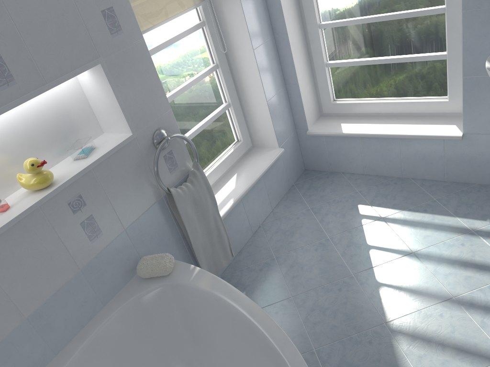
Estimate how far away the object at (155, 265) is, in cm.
187.8
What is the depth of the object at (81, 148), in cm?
177.1
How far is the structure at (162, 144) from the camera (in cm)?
201.4
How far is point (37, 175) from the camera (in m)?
1.535
